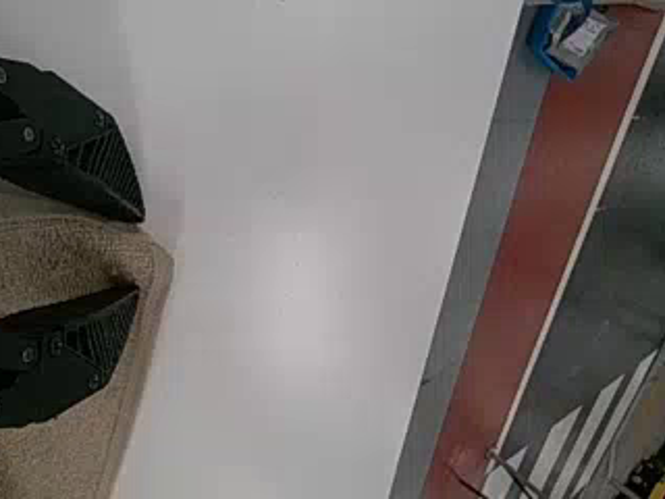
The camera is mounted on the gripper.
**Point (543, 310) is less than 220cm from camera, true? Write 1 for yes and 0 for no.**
0

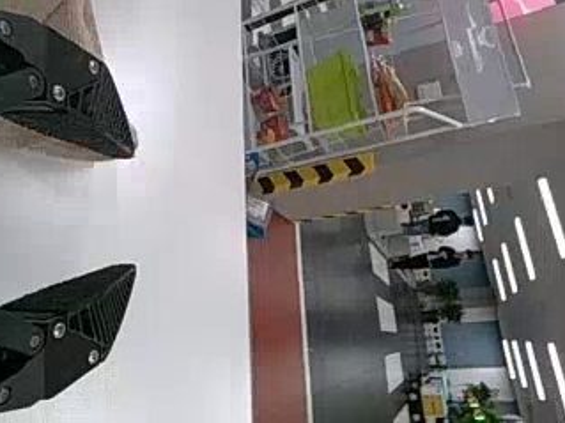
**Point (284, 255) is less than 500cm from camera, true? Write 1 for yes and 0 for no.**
1

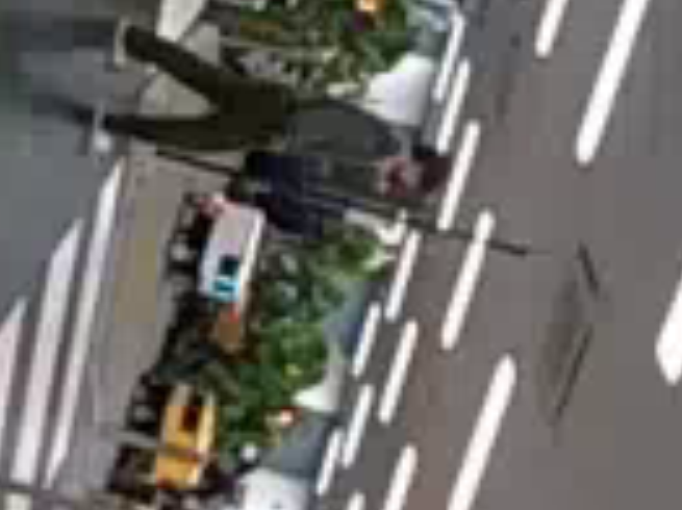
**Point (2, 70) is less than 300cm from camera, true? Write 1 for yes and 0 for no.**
0

